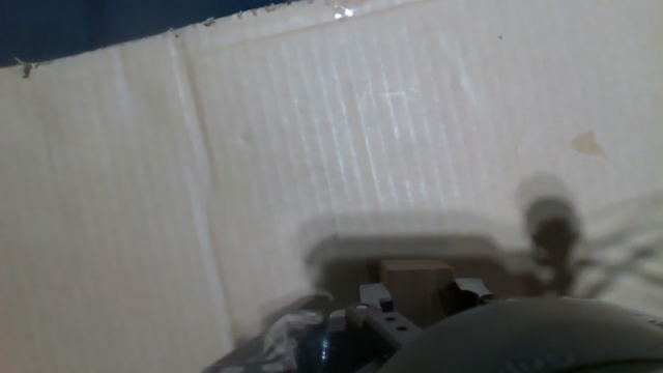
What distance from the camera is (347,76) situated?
240 mm

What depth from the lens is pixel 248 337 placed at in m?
0.243

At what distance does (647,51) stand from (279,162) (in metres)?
0.196

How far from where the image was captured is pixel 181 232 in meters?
0.242

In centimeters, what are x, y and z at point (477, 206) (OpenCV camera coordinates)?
(7.1, 0.9, 24.0)

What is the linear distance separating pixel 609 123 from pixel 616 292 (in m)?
0.086

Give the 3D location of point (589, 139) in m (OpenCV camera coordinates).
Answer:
(0.128, -0.026, 0.239)

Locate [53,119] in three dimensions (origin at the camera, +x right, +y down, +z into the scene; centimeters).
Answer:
(-14.5, -3.6, 24.0)

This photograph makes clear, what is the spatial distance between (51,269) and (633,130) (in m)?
0.305

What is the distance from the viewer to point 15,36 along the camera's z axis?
240mm

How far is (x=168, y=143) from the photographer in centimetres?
24.1

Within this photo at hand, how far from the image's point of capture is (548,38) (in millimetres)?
239

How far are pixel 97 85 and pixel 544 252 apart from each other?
9.57 inches

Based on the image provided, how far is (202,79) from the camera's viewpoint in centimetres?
24.1

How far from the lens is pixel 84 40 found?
0.240 metres

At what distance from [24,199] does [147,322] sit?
0.089 metres

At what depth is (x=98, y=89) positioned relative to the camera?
0.789ft

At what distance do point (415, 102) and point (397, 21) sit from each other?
1.66 inches
